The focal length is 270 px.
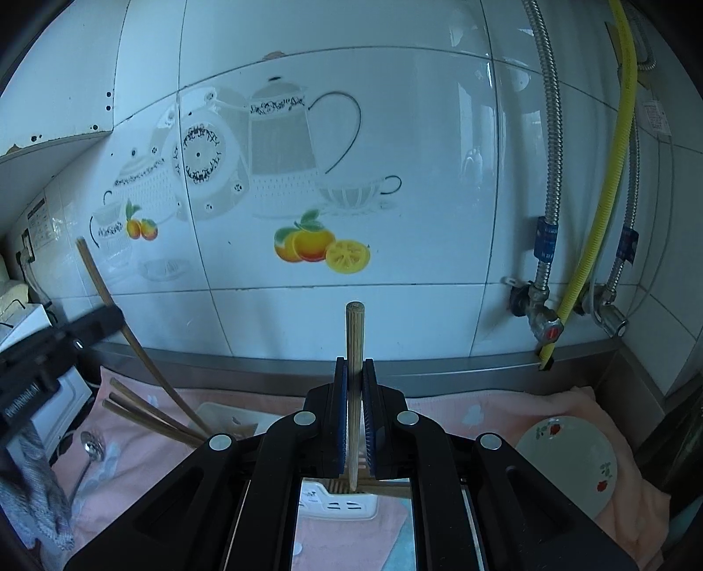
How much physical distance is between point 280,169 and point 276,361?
24.4 cm

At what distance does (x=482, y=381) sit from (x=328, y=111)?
0.365 m

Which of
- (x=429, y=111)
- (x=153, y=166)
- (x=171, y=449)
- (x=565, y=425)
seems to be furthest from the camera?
(x=171, y=449)

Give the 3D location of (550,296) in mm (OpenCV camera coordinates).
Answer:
(259, -3, 280)

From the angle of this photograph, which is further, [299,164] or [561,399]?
[561,399]

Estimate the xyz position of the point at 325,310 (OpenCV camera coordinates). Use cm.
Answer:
(-2.8, 1.4, 31.2)

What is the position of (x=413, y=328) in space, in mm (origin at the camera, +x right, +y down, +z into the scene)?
(76, 36, 317)

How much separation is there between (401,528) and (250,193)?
41.7 cm

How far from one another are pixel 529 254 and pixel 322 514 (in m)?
0.384

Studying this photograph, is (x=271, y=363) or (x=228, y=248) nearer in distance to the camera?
(x=228, y=248)

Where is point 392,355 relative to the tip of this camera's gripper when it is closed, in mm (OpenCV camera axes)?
(52, 36, 210)

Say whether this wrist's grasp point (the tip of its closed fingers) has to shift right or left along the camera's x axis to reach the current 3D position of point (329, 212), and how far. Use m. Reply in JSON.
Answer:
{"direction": "left", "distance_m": 0.021}

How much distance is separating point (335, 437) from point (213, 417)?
0.245 meters

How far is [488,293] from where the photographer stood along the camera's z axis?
11.28 inches

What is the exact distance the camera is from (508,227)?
246mm

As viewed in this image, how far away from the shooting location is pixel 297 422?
0.241 feet

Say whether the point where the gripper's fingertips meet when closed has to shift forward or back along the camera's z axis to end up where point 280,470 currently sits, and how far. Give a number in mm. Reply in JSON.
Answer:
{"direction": "back", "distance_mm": 75}

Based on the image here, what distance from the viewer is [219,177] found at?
23.9 cm

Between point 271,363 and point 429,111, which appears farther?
point 271,363

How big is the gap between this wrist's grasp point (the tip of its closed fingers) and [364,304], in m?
0.178

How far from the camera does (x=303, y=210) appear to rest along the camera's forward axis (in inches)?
10.05

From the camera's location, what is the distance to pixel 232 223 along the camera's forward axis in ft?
0.869

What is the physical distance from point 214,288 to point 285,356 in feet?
0.432

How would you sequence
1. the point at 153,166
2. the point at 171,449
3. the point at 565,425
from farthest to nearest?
the point at 171,449 > the point at 565,425 > the point at 153,166

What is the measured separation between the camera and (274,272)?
11.47 inches

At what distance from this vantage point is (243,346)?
35.1 centimetres

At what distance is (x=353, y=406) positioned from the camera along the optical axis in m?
0.113
